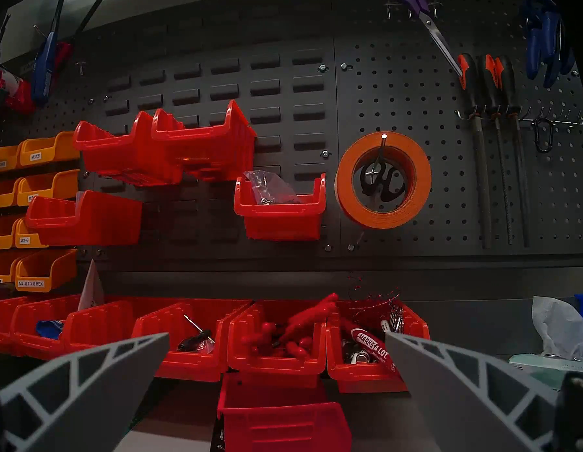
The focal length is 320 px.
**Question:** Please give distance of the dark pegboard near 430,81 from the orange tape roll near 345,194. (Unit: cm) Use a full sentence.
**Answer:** The actual distance between the dark pegboard near 430,81 and the orange tape roll near 345,194 is close to 28.4 cm.

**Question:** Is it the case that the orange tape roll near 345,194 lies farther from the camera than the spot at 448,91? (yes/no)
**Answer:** no

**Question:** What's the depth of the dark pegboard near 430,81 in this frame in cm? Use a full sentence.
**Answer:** Along the camera's viewing axis, the dark pegboard near 430,81 is 51.1 cm out.

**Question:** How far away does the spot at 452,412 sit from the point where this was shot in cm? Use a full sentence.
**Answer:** The camera is separated from the spot at 452,412 by 7.3 cm.

